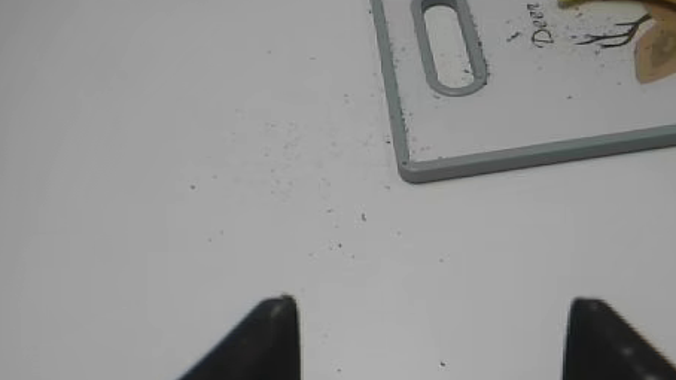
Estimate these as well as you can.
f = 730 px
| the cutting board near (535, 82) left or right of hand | right |
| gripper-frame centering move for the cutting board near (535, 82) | 0.070 m right; 0.046 m down |
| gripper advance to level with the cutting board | 0.353 m |
